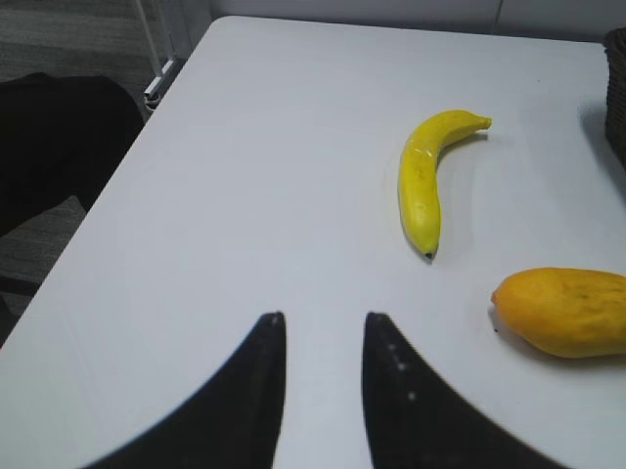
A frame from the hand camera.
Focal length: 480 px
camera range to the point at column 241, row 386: 8.3cm
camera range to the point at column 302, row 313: 35.7cm
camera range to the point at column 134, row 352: 34.9cm
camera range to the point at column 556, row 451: 29.0cm
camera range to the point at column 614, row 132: 43.0cm
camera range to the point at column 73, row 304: 37.8cm
